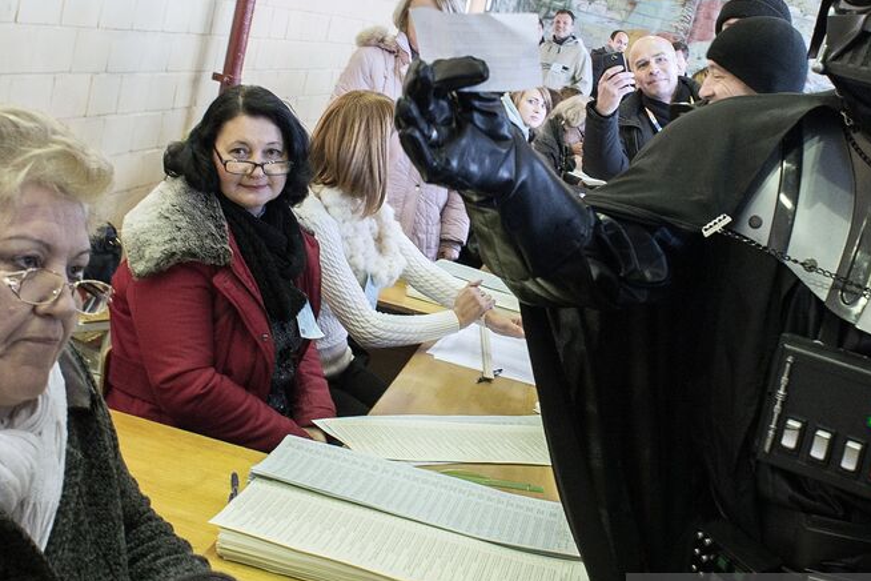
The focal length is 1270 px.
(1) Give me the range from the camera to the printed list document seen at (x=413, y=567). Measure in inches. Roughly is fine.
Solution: 50 in.
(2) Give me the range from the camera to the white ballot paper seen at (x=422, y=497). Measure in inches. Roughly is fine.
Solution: 56 in.
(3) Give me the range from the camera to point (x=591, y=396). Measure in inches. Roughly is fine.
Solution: 57 in.
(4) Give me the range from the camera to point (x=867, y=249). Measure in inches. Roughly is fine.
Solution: 53 in.
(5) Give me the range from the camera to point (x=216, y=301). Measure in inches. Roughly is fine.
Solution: 70 in.
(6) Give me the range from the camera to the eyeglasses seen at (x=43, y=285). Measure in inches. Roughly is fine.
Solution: 40 in.
